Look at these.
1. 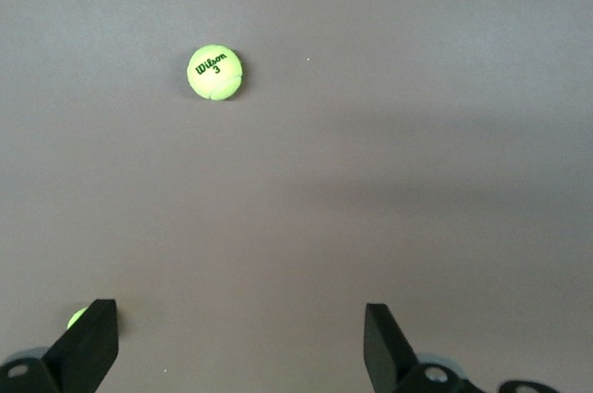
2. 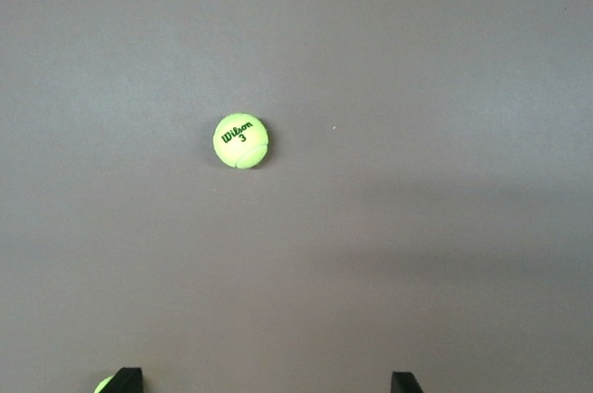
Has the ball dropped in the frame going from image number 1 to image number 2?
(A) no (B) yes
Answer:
B
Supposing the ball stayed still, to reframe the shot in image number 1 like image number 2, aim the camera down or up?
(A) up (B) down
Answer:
A
